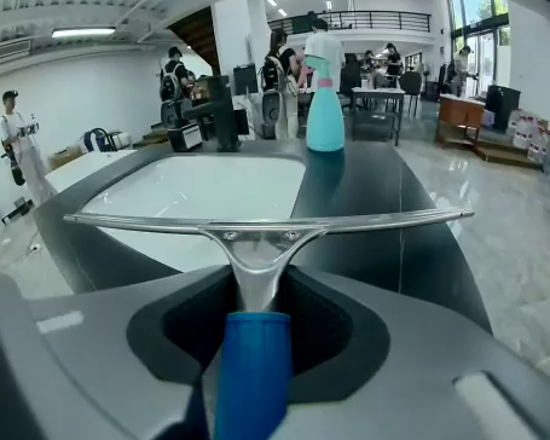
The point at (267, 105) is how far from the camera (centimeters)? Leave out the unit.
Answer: 213.0
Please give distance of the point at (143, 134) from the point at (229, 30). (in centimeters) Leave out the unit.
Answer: 382.4
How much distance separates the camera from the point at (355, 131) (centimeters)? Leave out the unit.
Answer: 251.6
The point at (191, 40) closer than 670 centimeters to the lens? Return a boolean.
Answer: true
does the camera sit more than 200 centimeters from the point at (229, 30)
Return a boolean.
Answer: true
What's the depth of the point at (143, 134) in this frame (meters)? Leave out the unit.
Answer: 4.249
